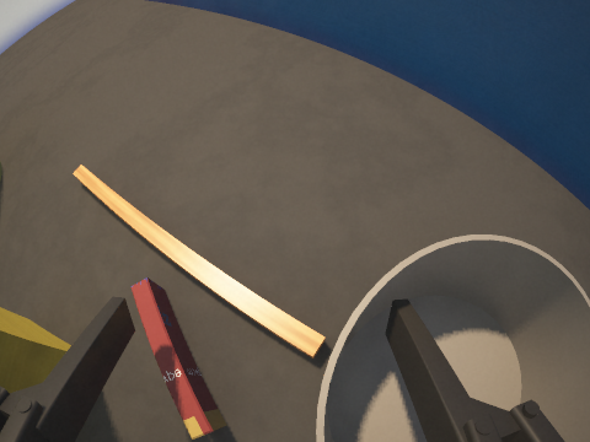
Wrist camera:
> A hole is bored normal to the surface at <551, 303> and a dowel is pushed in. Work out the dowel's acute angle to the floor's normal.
89°.
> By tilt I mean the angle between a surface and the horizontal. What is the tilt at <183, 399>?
0°.
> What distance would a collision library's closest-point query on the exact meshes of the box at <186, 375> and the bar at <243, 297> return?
1.5 centimetres.
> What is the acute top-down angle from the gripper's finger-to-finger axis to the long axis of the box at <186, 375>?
61°.
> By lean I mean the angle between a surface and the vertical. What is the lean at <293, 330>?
90°.
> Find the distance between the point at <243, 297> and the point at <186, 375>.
4.3 centimetres.
